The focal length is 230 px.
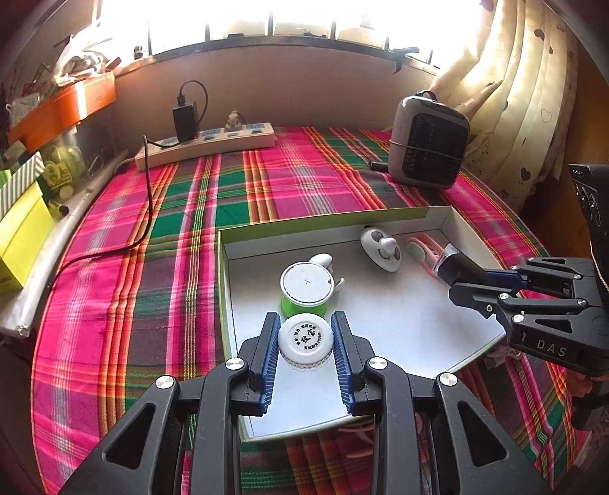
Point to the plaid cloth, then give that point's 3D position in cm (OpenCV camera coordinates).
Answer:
(126, 289), at (-16.2, 2.8, 16.7)

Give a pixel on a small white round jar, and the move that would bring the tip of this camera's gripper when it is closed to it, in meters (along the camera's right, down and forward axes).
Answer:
[305, 343], offset (0.001, 0.004, -0.028)

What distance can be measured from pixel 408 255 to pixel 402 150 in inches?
6.07

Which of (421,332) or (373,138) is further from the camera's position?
(373,138)

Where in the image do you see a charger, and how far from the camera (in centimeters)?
(186, 122), 30.9 centimeters

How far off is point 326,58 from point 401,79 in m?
0.20

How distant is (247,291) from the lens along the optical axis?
0.18 meters

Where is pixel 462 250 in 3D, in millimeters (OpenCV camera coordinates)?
(172, -9, 214)

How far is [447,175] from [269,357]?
33.7cm

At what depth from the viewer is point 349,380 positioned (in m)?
0.07

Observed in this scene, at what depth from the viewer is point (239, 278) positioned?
7.21 inches

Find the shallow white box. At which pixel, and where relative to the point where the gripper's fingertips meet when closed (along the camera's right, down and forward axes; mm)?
(400, 328), offset (73, 18, 32)

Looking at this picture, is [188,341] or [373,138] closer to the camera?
[188,341]

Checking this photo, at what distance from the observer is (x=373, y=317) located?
0.552ft

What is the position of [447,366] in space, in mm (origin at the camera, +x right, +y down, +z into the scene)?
(109, 82, 140)

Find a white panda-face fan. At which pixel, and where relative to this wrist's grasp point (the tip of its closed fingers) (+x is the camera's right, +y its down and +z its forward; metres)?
[381, 251], offset (0.063, -0.041, 0.054)

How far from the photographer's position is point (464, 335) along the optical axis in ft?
0.52

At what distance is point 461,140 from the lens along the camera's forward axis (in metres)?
0.24

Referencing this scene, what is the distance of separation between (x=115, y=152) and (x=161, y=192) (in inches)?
12.82

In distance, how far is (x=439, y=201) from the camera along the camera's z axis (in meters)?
0.29

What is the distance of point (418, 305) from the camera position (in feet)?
0.58

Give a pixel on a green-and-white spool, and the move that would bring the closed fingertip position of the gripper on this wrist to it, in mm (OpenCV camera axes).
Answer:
(305,291), offset (1, -15, 12)

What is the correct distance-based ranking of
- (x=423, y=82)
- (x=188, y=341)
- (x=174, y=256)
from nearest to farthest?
(x=188, y=341)
(x=174, y=256)
(x=423, y=82)
